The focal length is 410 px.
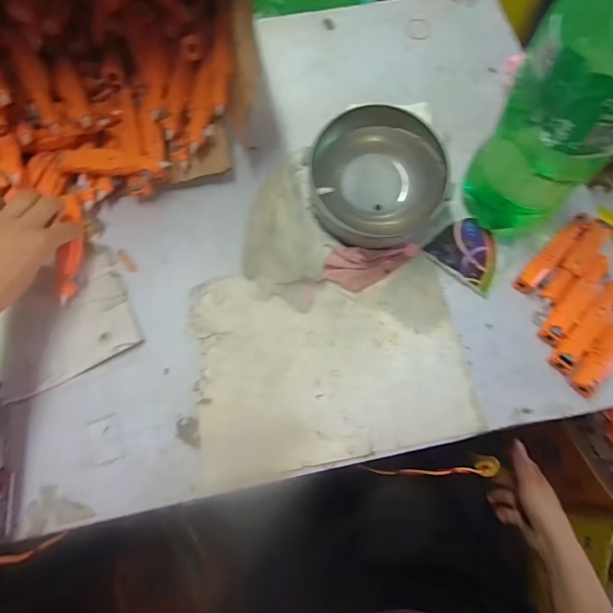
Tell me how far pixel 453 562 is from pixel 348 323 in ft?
0.930

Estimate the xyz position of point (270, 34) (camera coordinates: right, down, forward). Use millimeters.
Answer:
(-49, -369, 559)

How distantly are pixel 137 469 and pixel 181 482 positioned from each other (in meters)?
0.045

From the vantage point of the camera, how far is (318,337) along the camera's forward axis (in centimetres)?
43.1

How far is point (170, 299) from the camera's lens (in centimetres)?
44.3

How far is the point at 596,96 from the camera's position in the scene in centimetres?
28.1

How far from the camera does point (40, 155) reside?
0.463 metres

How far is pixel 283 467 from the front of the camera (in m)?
0.395

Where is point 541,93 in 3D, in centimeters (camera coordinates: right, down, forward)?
(18.4, -16.7, 32.3)

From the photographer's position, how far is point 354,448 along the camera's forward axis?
39.7cm

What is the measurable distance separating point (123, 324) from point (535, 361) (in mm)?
428

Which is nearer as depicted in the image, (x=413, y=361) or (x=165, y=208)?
(x=413, y=361)

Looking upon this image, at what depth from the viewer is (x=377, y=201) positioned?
453mm

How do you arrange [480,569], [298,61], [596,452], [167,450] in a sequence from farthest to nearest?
[596,452] → [298,61] → [480,569] → [167,450]

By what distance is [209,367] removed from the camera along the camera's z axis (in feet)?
1.373

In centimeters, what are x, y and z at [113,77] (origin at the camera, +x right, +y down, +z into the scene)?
(-21.4, -25.4, 45.7)

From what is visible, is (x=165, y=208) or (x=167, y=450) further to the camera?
(x=165, y=208)

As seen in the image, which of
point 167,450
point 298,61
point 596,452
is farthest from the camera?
point 596,452

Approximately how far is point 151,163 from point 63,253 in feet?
0.440

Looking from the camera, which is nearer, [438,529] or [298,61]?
[438,529]

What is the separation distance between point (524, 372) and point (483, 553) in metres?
0.201

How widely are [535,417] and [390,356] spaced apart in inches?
6.02

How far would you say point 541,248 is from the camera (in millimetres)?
454
